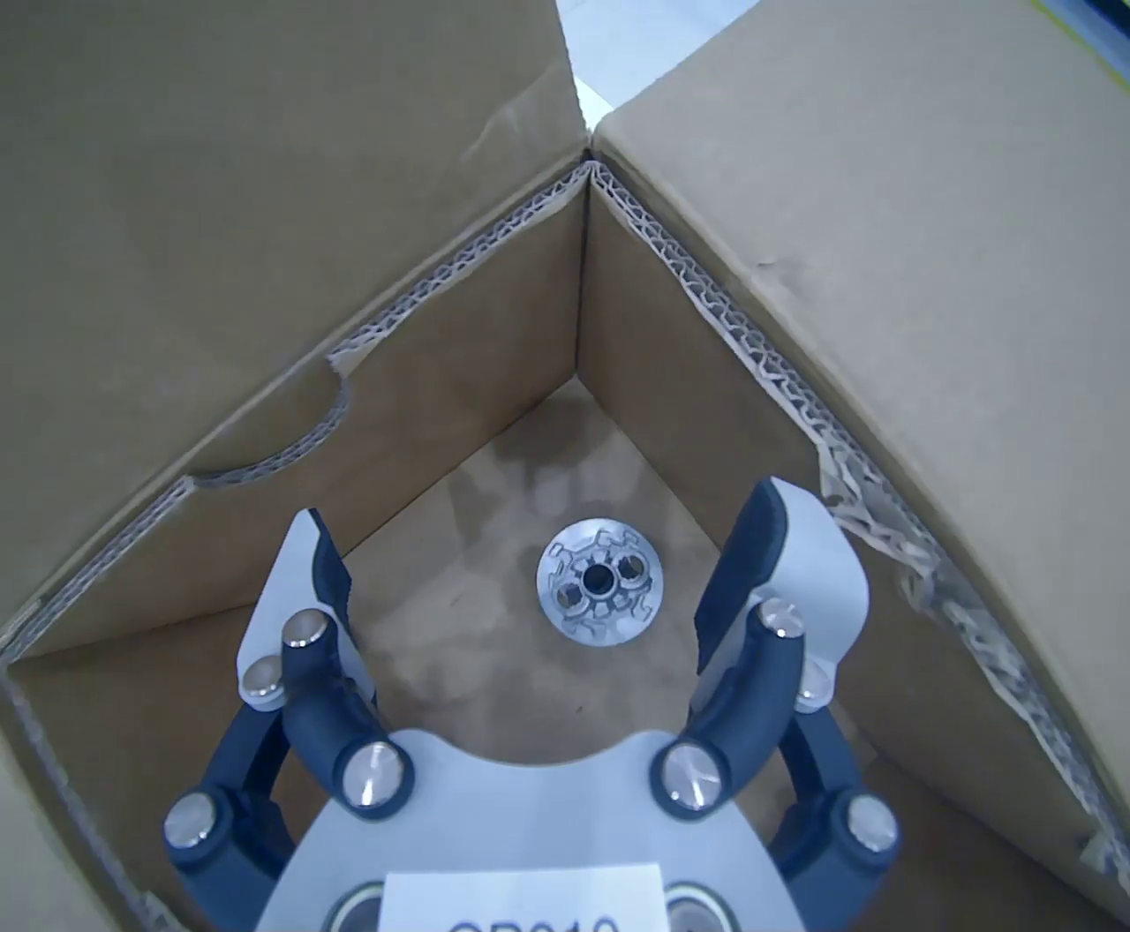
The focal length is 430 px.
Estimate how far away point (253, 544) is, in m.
0.17
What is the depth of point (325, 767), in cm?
6.2
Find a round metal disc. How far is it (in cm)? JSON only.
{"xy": [598, 574], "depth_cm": 19.8}
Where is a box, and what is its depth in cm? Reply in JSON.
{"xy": [335, 260], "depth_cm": 9.9}
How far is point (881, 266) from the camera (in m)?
0.10
